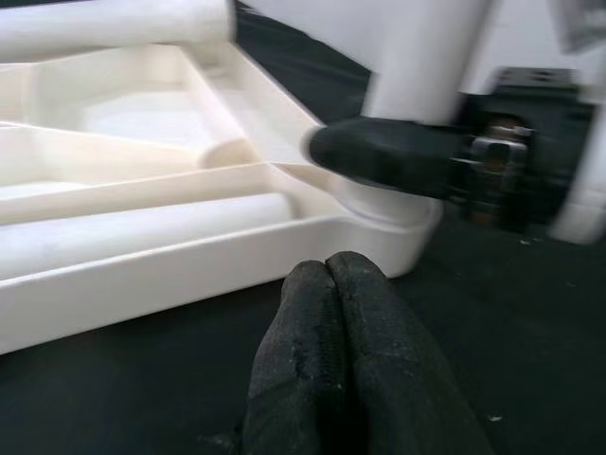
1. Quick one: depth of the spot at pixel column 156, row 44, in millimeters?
343 mm
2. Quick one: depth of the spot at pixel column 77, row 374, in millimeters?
158 mm
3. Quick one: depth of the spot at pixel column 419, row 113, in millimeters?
145 mm
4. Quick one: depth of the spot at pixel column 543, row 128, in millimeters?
125 mm
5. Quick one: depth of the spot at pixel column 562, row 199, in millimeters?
122 mm
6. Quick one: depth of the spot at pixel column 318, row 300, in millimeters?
74 mm
